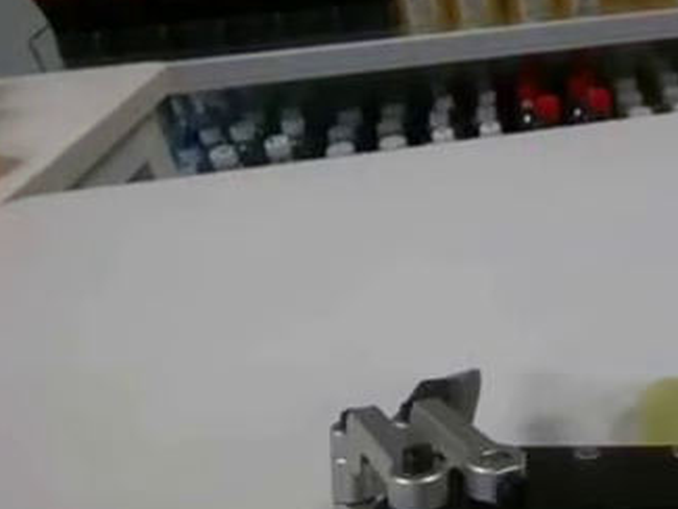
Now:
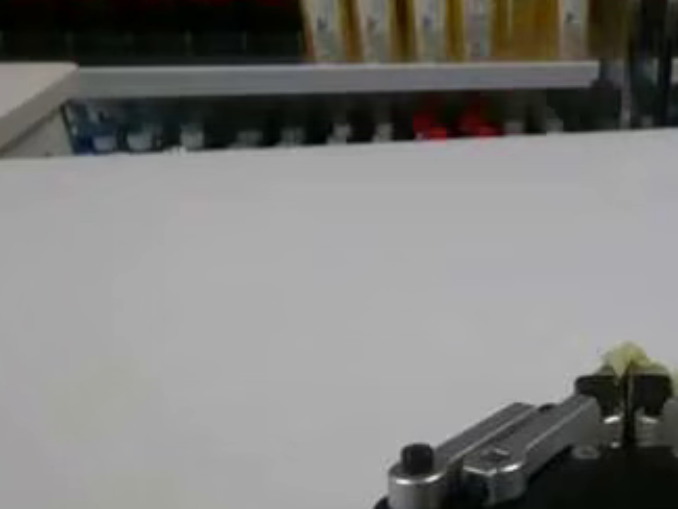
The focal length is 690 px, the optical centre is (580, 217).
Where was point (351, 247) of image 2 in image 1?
[478, 292]
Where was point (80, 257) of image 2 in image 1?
[154, 324]
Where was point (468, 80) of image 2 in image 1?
[575, 38]
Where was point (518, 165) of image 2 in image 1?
[671, 156]
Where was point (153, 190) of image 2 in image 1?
[238, 221]
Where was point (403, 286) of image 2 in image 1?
[553, 354]
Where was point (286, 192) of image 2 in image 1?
[392, 214]
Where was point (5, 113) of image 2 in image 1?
[90, 128]
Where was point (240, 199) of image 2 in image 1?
[339, 227]
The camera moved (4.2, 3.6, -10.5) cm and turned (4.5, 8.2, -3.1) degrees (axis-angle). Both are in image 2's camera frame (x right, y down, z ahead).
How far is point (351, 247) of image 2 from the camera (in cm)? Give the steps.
Match in image 1: (478, 292)
Lens distortion: small
With the camera's turn undone = (478, 292) rotated by (-4.5, -8.2, 3.1) degrees = (367, 342)
Parallax in y = 342 - 247 = 95 px
Pixels from centre = 342 - 217 = 125 px
Depth = (focal length * move down - pixels from centre * move ahead) / parallax = (690 * 3.6 - 125 * (-10.5)) / 95 = (2484 - (-1312.5)) / 95 = 3796.5 / 95 = 40.0 cm
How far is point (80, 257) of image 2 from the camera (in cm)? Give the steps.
Match in image 1: (154, 324)
Lens distortion: small
With the camera's turn undone = (154, 324) rotated by (-4.5, -8.2, 3.1) degrees = (-13, 366)
Parallax in y = 366 - 257 = 109 px
Pixels from centre = 366 - 217 = 149 px
Depth = (focal length * move down - pixels from centre * move ahead) / parallax = (690 * 3.6 - 149 * (-10.5)) / 109 = (2484 - (-1564.5)) / 109 = 4048.5 / 109 = 37.1 cm
